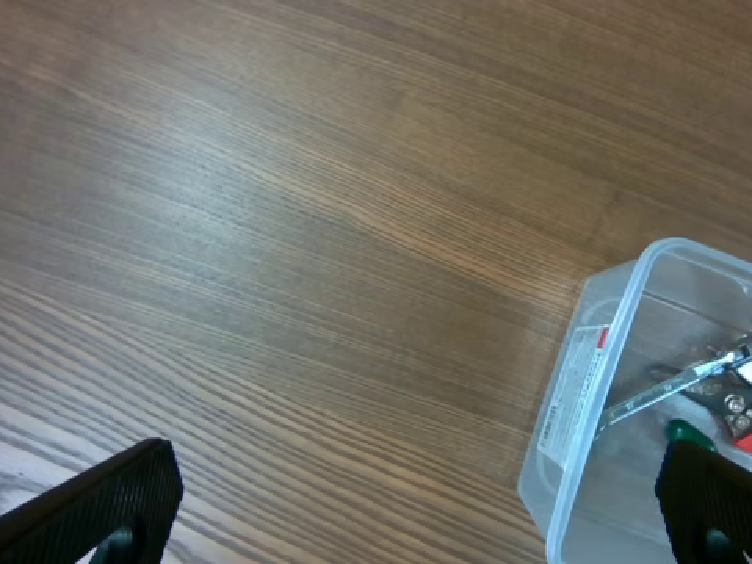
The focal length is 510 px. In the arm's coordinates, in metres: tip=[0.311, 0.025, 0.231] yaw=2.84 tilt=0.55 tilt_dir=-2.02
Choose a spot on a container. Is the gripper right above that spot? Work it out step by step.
Container: pixel (676, 303)
Going straight down, the gripper lands at: (389, 367)
Gap right in the picture ≈ 0.200 m
Gap up in the picture ≈ 0.045 m
Picture right, in the arm's axes = (cos(yaw), sin(yaw)) = (cos(2.84), sin(2.84)) = (-0.955, 0.297)
Picture up, in the arm's axes = (-sin(yaw), cos(yaw)) = (-0.297, -0.955)
Move = gap right * picture right + gap up * picture up = 0.200 * (-0.955, 0.297) + 0.045 * (-0.297, -0.955) = (-0.204, 0.016) m
New position = tip + move = (0.311, 0.025) + (-0.204, 0.016) = (0.107, 0.041) m
Distance to move = sqrt((-0.204)^2 + 0.016^2) = 0.205 m
Lined up (within 0.02 m)? 0.205 >= 0.02, so no
